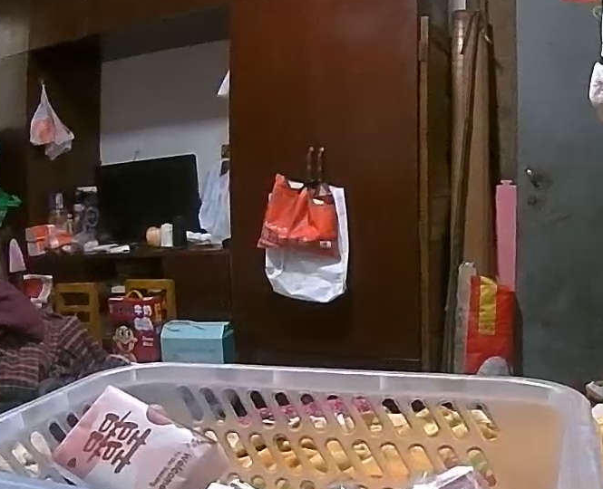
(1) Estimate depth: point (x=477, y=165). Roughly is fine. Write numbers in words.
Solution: Two hundred sixty-five centimetres.
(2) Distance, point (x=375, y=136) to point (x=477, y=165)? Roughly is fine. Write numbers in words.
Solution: Forty-eight centimetres.
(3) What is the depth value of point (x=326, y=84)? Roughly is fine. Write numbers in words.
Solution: Two hundred fifty-one centimetres.
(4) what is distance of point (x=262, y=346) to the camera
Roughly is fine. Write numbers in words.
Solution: Two hundred sixty-nine centimetres.
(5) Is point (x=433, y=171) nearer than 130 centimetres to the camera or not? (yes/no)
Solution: No.
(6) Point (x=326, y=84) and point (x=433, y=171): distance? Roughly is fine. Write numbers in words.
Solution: Fifty-two centimetres.
